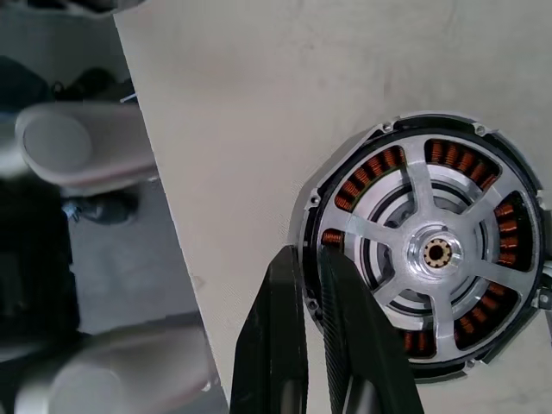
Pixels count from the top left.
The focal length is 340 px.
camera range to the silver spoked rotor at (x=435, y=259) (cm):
9.2
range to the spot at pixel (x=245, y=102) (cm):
16.4
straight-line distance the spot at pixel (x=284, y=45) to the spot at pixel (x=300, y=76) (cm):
1.8
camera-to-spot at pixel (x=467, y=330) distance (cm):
9.5
